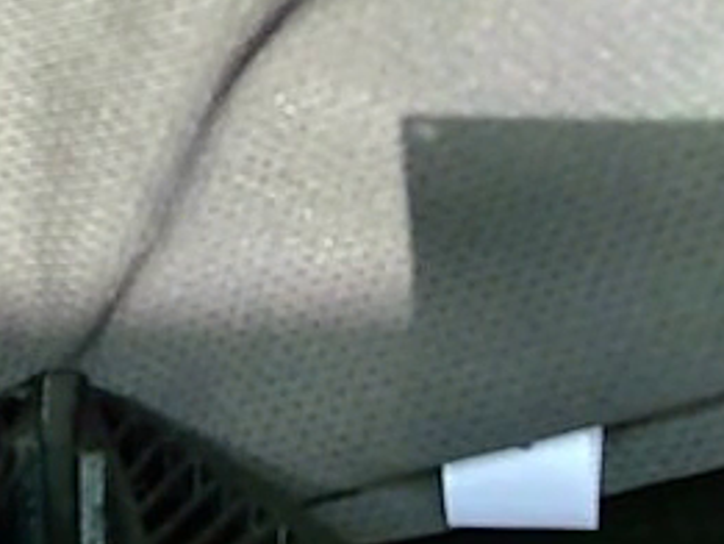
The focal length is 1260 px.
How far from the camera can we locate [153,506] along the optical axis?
10.6cm

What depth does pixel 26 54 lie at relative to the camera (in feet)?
0.386

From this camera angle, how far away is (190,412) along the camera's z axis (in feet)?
0.431

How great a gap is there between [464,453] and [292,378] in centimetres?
2.0

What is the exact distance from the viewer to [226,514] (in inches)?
4.11

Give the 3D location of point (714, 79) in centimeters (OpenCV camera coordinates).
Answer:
(3.6, -2.0, 13.7)

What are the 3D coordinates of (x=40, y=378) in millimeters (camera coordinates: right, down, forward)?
(-32, 11, 123)

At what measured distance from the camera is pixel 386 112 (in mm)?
132

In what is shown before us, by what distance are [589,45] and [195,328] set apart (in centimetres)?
5.0

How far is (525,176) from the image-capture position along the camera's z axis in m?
0.135

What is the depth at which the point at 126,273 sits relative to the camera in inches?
4.95

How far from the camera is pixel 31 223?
12.0cm

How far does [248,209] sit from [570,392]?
0.039m

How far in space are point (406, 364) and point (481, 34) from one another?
35 mm

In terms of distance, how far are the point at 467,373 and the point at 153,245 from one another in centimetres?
3.6

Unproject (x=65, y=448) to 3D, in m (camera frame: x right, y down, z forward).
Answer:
(-0.028, 0.017, 0.118)

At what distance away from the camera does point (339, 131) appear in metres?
0.132
